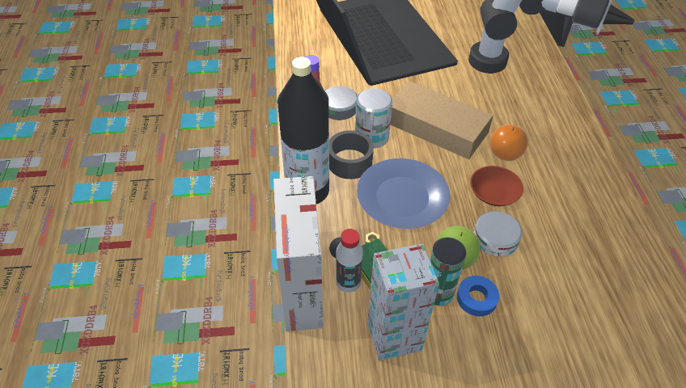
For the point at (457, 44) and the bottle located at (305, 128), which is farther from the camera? The point at (457, 44)
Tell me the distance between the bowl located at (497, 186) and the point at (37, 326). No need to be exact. 133 cm
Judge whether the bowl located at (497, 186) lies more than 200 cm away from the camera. No
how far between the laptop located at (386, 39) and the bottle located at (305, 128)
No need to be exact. 60 cm
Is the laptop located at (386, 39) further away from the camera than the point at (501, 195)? Yes
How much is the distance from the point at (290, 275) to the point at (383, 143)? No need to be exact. 49 cm
